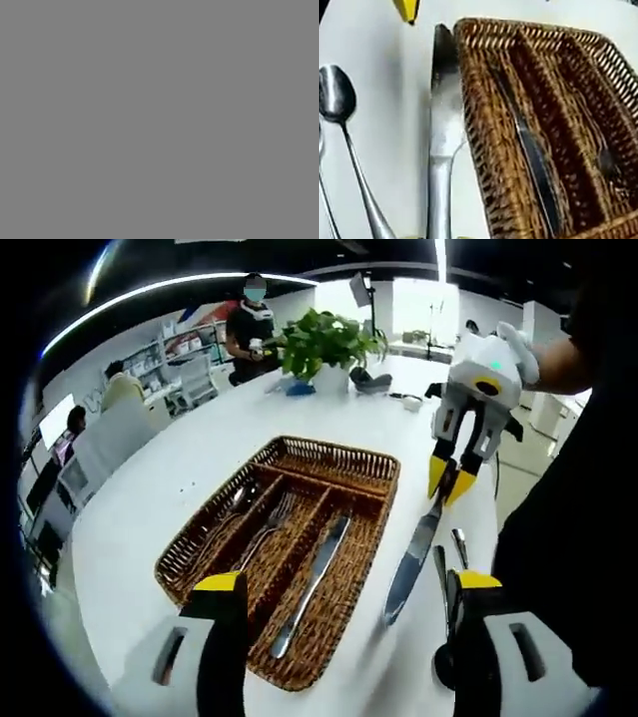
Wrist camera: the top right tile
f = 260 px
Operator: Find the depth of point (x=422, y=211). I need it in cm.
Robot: 20.2 centimeters
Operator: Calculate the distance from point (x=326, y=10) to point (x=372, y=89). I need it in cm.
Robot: 20.2 centimeters
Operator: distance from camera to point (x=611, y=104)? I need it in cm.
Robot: 28.1 centimeters
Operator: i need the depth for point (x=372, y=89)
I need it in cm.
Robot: 26.3 centimeters
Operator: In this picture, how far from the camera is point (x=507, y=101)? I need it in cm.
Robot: 28.9 centimeters
